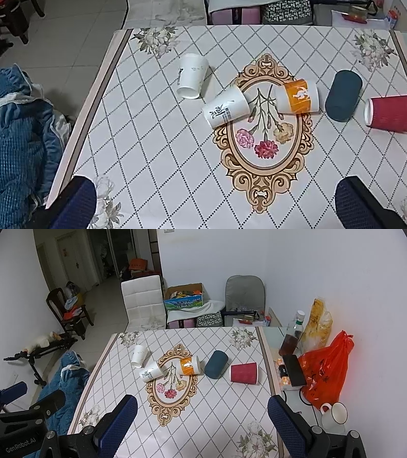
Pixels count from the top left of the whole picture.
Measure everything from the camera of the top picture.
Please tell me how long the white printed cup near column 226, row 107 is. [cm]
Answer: 9.2 cm.
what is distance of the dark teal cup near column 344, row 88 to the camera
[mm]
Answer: 601 mm.
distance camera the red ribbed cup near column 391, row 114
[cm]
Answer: 54.7 cm.
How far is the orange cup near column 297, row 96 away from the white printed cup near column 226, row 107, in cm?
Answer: 14.7 cm.
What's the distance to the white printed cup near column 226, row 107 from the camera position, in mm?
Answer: 594 mm.
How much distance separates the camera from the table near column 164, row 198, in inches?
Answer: 21.2 in.
